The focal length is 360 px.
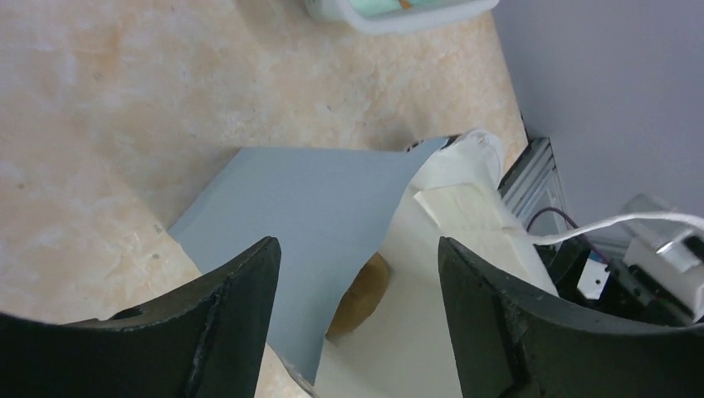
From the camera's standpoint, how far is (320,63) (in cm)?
41.0

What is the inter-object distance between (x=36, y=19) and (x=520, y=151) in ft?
2.35

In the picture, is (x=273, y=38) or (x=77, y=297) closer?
(x=77, y=297)

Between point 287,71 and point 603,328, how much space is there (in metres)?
0.38

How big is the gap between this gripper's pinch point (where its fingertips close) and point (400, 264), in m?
0.26

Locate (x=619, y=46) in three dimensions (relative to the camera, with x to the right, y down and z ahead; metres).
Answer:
(0.424, -0.249, 0.575)

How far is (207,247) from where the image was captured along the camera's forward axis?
0.26 meters

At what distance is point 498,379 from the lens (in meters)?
0.08

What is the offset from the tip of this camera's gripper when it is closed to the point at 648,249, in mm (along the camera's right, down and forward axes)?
(201, 16, 95)

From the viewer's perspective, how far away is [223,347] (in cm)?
8.9

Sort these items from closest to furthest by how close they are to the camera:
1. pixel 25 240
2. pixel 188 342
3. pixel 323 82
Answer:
pixel 188 342, pixel 25 240, pixel 323 82

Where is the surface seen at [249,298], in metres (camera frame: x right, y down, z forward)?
(-0.033, 0.030, 0.108)

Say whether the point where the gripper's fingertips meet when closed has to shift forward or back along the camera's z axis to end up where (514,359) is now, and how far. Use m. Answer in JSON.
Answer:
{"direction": "back", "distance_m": 0.074}

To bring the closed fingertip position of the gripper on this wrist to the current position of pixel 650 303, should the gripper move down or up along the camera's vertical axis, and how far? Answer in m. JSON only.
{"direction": "down", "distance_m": 0.054}

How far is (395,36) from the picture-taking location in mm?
477

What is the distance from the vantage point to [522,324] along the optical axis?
72 millimetres

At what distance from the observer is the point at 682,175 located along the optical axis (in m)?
0.64

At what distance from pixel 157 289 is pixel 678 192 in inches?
33.65

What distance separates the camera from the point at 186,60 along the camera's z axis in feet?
1.06

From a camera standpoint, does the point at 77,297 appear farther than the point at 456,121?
No

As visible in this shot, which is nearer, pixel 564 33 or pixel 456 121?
pixel 456 121

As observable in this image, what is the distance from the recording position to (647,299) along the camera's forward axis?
250 millimetres

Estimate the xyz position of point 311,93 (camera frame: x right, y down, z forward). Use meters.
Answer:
(-0.053, -0.121, 0.408)

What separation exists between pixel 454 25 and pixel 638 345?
592 millimetres

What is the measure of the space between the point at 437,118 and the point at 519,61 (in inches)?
11.09

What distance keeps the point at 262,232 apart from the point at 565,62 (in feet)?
2.18

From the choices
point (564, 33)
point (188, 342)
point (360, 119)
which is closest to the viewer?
point (188, 342)
